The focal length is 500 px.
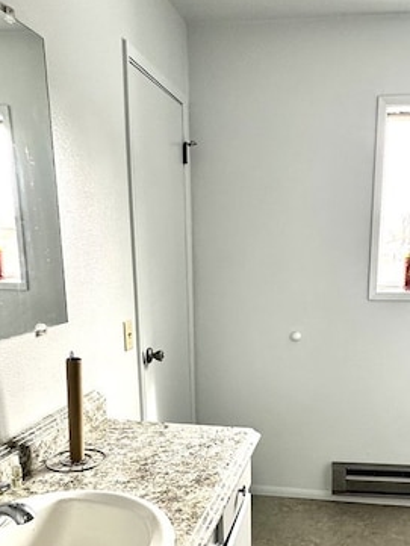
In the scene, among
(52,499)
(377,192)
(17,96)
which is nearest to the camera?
(52,499)

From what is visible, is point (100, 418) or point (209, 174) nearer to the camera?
point (100, 418)

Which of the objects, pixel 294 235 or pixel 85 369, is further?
pixel 294 235

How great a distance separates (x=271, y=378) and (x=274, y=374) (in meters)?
0.03

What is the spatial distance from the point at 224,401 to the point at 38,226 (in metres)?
1.63

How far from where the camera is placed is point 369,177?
2.52 m

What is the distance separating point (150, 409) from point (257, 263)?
973 mm

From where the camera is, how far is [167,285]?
236 centimetres

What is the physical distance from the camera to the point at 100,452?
131 cm

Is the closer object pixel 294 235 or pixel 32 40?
pixel 32 40

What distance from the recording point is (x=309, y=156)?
2596mm

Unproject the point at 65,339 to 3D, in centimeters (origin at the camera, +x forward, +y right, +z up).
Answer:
(154, -40, -21)

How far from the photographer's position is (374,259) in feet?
8.20

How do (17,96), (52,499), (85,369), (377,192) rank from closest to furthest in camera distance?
(52,499) < (17,96) < (85,369) < (377,192)

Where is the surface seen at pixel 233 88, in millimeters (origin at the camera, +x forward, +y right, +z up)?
(2684, 173, 865)

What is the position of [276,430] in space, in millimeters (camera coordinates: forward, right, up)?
(2655, 405, -894)

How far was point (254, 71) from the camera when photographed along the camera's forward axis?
265cm

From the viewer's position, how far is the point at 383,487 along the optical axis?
8.07 ft

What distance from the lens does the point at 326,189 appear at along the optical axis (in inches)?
101

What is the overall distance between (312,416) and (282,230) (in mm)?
1014

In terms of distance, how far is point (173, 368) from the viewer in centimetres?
242

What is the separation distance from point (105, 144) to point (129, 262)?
407mm

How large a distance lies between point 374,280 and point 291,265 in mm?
437
